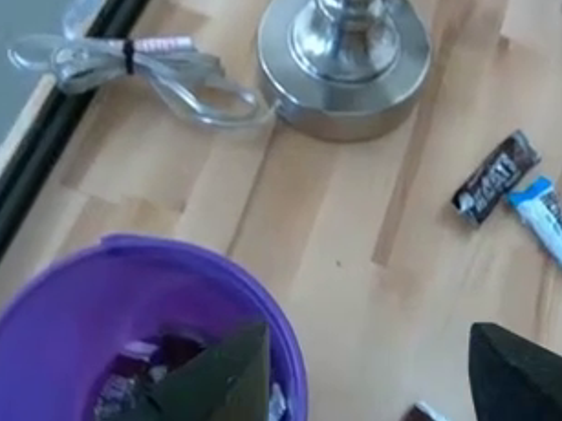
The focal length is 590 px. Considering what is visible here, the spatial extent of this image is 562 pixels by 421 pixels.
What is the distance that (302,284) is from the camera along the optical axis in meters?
0.392

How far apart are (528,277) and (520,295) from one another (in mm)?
15

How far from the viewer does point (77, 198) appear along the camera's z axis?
0.415m

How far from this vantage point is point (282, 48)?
425 mm

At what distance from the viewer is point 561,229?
15.48 inches

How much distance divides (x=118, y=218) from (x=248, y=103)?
0.125 m

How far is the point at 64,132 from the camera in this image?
42.9 centimetres

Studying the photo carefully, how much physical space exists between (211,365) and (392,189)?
350 mm

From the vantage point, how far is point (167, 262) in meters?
0.289

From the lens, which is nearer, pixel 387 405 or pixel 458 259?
pixel 387 405

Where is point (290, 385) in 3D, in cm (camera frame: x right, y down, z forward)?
(0.4, 7.9, 26.3)

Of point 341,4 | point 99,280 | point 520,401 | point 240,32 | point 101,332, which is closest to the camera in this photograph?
point 520,401

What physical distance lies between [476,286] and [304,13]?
0.224 metres

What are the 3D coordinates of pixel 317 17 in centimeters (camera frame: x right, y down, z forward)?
(2.6, -13.1, 41.1)

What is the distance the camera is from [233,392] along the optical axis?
76 mm

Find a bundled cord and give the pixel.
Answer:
[121,64]

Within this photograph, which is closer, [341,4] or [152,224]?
[341,4]

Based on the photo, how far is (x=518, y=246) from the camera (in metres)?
0.404

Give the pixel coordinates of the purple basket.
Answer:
(121, 387)
